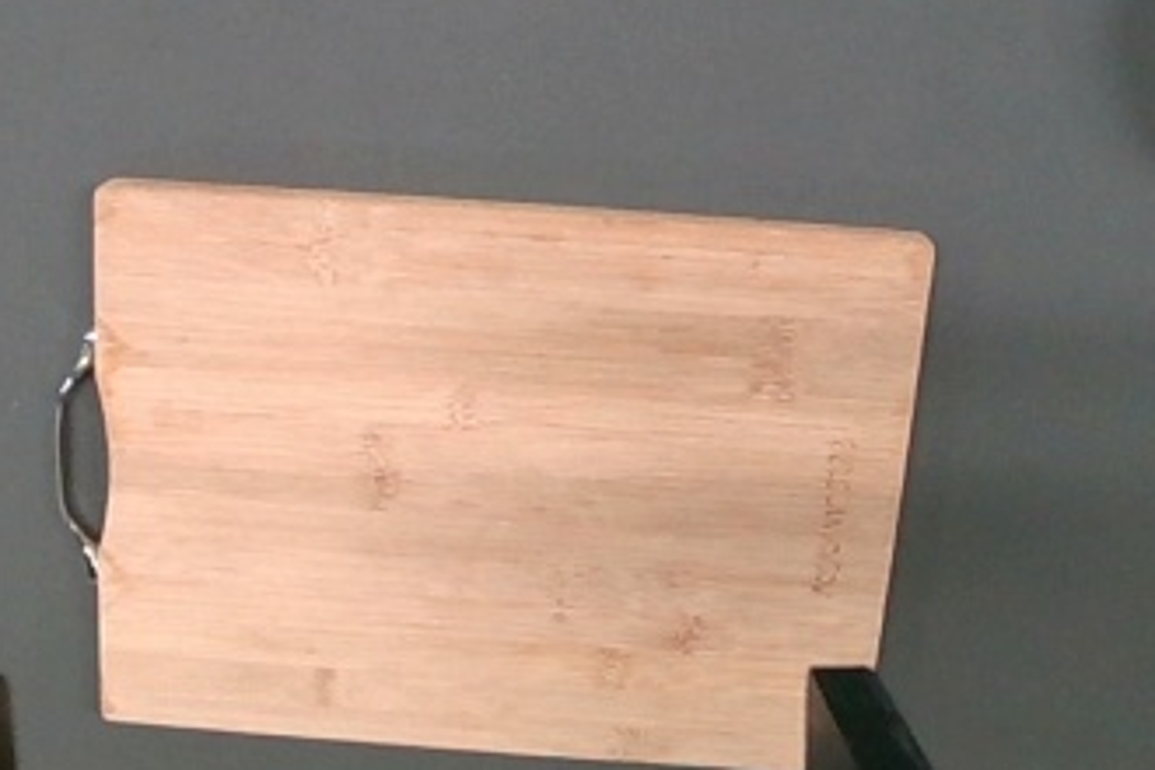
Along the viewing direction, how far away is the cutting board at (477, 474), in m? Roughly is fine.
0.56
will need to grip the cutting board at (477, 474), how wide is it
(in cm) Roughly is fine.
33
